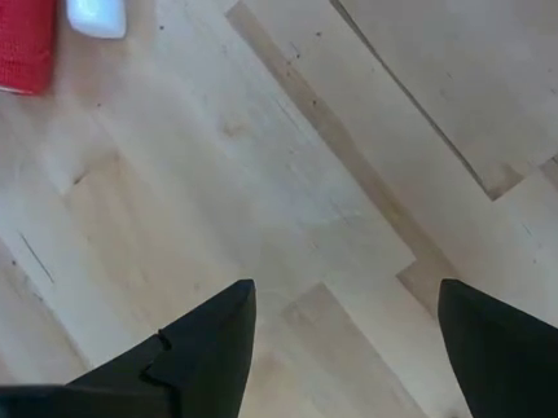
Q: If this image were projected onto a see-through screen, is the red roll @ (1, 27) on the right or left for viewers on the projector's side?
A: left
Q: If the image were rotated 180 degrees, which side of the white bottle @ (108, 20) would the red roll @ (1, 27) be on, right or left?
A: right
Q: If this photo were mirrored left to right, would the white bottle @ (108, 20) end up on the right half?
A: yes
